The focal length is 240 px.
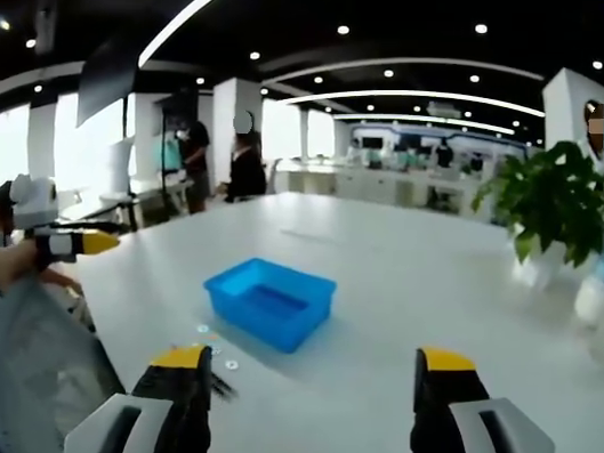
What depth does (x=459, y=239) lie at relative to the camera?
67.4cm

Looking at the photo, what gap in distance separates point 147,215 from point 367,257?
2.72m

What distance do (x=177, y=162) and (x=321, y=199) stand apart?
1290 mm

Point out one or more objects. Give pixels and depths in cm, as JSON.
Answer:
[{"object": "container", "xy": [271, 302], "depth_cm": 38.3}]

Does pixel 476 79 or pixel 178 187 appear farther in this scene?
pixel 476 79

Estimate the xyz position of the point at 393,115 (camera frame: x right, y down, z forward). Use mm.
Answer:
(2015, -2491, 4725)

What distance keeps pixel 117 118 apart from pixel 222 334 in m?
4.26

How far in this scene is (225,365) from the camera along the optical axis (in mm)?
252

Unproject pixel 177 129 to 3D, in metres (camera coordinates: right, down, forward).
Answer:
(-1.028, -0.801, 1.689)

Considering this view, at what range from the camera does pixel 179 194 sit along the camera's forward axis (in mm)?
2322

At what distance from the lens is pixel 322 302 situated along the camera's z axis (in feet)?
1.03

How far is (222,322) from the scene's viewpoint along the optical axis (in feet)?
1.09

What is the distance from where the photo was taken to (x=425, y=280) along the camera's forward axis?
44.4cm

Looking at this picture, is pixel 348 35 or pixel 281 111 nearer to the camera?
pixel 348 35

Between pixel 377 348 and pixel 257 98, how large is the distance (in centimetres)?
426.2

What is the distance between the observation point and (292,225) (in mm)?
802

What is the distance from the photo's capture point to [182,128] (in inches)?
66.64

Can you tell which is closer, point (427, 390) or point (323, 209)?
point (427, 390)
